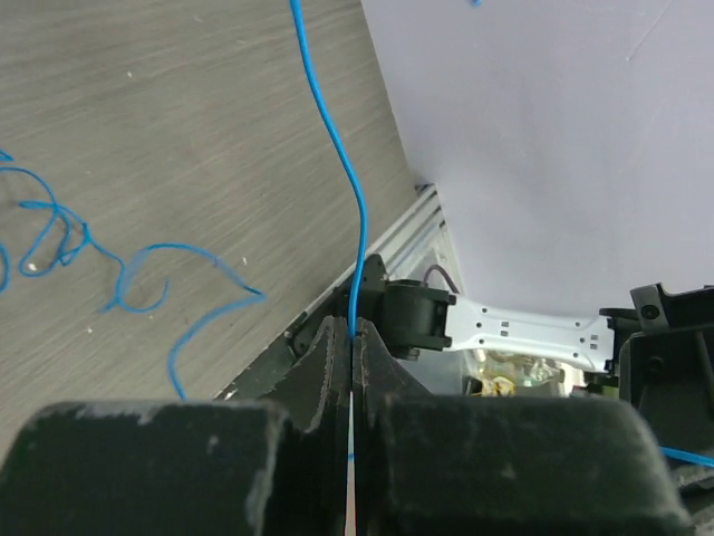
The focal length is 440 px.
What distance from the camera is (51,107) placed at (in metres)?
0.32

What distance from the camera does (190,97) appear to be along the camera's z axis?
40.2cm

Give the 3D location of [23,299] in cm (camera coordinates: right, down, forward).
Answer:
(-23.6, 2.1, 30.6)

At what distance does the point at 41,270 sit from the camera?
31.4 centimetres

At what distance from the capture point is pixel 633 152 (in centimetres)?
57.4

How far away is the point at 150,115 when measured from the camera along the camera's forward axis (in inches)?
14.68

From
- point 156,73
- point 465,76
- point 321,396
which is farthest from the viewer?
point 465,76

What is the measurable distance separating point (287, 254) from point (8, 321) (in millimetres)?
265

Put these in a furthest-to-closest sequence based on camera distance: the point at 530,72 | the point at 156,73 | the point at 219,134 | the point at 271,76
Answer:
the point at 530,72 > the point at 271,76 > the point at 219,134 > the point at 156,73

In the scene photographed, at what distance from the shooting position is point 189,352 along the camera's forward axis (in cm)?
40.7

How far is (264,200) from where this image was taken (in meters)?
0.47

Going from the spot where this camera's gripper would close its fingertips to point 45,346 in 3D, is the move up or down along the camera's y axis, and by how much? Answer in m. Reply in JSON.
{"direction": "down", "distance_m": 0.037}

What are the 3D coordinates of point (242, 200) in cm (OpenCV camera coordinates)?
(-11.9, -7.2, 45.1)

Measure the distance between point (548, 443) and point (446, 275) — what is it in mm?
764

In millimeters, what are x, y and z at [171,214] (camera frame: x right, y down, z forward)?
(-167, -50, 390)

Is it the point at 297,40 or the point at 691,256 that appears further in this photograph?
the point at 691,256

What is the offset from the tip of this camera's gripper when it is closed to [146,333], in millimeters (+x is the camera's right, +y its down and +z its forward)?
(-179, 36, 226)

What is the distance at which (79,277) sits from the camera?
0.33 meters

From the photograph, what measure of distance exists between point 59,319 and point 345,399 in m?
0.33

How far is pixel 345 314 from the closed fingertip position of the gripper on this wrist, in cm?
40.8

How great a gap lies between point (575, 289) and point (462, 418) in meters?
0.80

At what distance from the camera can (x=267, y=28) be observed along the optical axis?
47.1 cm

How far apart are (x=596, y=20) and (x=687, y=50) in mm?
105

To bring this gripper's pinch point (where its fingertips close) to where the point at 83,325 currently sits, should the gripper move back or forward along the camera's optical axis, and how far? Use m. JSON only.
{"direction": "forward", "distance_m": 0.187}

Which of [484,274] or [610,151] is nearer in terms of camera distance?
[610,151]

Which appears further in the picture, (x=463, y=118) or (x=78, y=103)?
(x=463, y=118)
